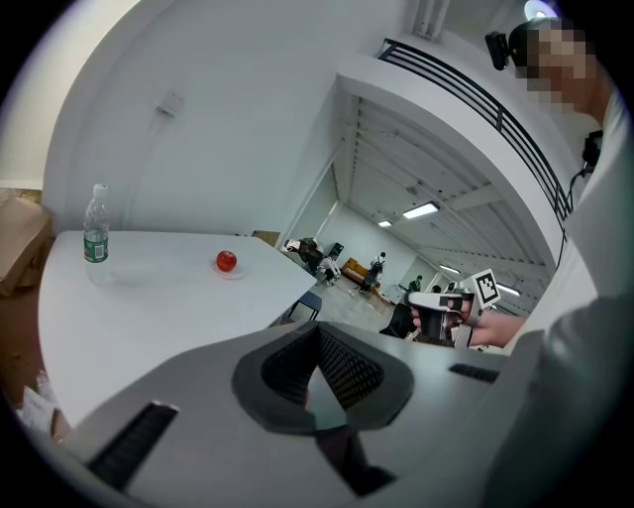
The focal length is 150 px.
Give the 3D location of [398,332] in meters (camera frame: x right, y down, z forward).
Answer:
(1.201, 1.181, 1.864)

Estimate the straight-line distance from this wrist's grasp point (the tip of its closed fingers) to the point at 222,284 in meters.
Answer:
0.490

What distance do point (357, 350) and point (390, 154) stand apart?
272.5 cm

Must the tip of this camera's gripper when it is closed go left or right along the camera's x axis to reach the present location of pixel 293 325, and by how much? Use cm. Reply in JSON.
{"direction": "left", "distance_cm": 2.4}

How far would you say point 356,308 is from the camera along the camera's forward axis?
12.188 feet

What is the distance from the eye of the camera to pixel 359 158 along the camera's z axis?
2.619 meters

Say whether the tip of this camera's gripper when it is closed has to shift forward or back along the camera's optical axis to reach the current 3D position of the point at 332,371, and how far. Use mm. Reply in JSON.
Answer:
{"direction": "back", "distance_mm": 25}

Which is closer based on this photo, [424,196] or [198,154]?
[198,154]

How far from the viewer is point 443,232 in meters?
3.114

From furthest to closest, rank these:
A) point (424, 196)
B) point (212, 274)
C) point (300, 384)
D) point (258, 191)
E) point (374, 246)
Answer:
point (374, 246)
point (424, 196)
point (258, 191)
point (212, 274)
point (300, 384)

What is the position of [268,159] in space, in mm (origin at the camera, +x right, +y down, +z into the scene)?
(-345, -677, 961)

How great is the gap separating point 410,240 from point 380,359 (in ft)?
20.525

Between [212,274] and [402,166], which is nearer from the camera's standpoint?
[212,274]

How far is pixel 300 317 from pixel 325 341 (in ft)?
7.136

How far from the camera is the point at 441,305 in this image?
20.9cm

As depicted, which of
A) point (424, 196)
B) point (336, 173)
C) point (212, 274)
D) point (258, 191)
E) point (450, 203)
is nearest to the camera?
point (212, 274)

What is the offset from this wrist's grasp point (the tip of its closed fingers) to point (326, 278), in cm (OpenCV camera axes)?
(26.3, 65.6, 386.9)

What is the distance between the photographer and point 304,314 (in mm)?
2193

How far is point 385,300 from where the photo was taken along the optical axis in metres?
4.908

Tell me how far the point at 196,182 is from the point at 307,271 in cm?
155.8

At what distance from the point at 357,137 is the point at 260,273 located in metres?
2.558

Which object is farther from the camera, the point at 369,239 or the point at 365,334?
the point at 369,239

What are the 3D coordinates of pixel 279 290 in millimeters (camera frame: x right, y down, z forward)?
(-162, 170, 643)

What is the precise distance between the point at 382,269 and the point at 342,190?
3.240 metres

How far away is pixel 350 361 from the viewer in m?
0.070

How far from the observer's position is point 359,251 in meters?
5.450

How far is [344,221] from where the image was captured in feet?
18.048
